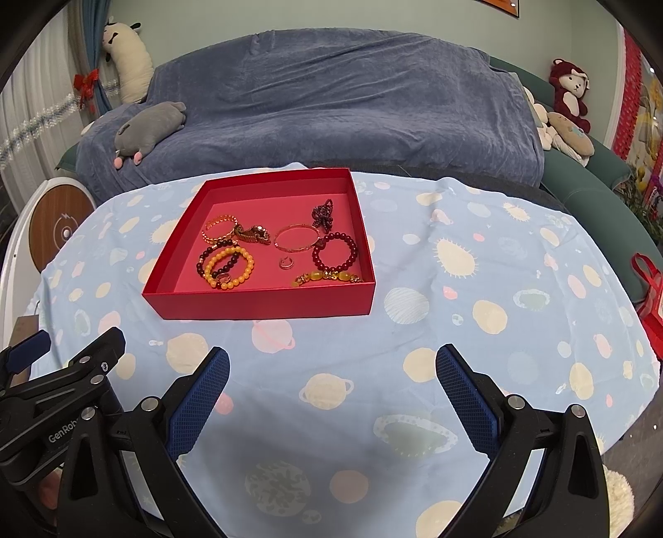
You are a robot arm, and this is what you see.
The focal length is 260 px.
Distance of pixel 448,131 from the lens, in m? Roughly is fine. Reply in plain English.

Approximately 0.84 m.

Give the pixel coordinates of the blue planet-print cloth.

476,289

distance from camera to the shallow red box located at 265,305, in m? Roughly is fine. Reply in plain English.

About 0.24 m.

